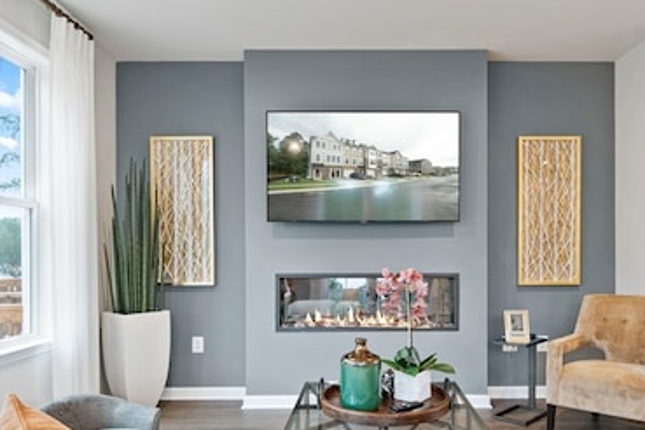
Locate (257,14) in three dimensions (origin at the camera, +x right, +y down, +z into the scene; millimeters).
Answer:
(-382, -1222, 3393)

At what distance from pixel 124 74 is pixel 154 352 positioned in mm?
2156

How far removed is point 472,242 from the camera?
3809 millimetres

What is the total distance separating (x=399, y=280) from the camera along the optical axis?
7.60 feet

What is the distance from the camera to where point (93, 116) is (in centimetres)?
365

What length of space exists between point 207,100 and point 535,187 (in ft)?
8.72

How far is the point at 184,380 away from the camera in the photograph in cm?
409

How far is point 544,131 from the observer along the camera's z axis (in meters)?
4.05

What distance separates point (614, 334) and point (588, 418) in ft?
2.07

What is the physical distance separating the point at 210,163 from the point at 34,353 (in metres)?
1.79

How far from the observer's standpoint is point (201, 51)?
404 centimetres

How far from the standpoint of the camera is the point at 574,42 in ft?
12.1

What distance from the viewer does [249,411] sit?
3699mm

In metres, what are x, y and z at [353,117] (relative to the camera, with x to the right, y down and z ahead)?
(0.24, -0.69, 3.87)

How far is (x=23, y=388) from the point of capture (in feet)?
9.76

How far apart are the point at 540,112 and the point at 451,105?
2.60 feet

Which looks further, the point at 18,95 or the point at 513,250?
the point at 513,250

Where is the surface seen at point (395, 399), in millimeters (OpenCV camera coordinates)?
(319, 793, 2160)

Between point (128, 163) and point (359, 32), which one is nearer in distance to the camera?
point (359, 32)

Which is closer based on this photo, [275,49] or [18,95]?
[18,95]

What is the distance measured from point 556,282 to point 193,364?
2920mm
